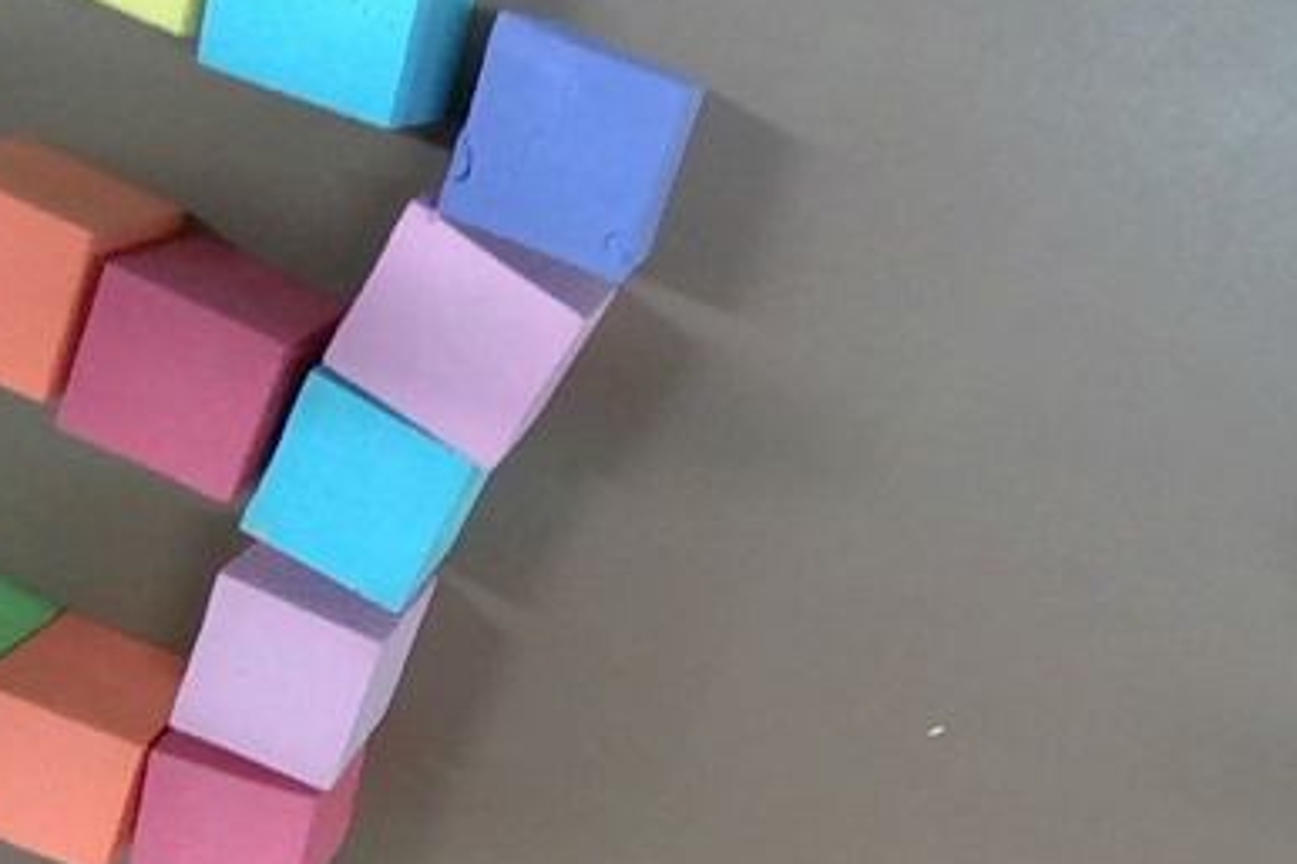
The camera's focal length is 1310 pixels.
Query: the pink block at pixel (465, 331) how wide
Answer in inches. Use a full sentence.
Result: The pink block at pixel (465, 331) has a width of 2.5 in.
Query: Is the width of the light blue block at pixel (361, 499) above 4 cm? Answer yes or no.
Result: yes
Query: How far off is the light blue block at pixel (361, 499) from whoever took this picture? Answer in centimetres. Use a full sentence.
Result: The estimated depth of the light blue block at pixel (361, 499) from the camera is 41.5 cm.
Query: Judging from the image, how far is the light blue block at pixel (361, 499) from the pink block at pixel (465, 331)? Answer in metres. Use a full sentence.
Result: From the light blue block at pixel (361, 499) to the pink block at pixel (465, 331) it is 0.067 m.
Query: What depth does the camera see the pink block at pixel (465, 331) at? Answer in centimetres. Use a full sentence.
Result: Looking through the camera, the pink block at pixel (465, 331) is about 39.6 cm away.
